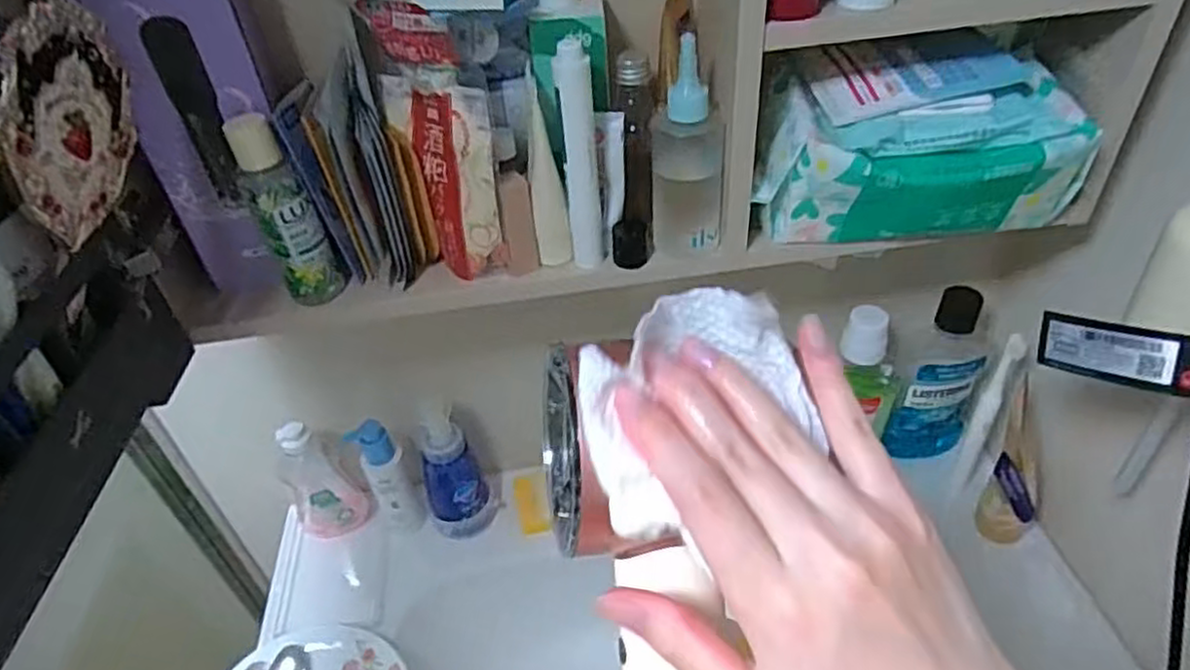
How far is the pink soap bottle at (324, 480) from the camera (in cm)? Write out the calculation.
Opposite edges: (277, 429), (362, 527)
Actual size ≈ 13.5 cm
Apparent size = √((362 - 277)² + (527 - 429)²) = 130 px
Focal length ≈ 730 px
Depth = focal length × actual size / apparent size = 730 × 13.5 / 130 = 75.8 cm
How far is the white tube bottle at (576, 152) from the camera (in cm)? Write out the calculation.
Opposite edges: (567, 37), (593, 267)
Actual size ≈ 15.4 cm
Apparent size = √((593 - 567)² + (267 - 37)²) = 231 px
Depth = focal length × actual size / apparent size = 730 × 15.4 / 231 = 48.7 cm
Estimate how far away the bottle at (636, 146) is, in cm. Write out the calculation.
Opposite edges: (631, 49), (630, 270)
Actual size ≈ 15.7 cm
Apparent size = √((631 - 630)² + (270 - 49)²) = 221 px
Depth = focal length × actual size / apparent size = 730 × 15.7 / 221 = 51.9 cm
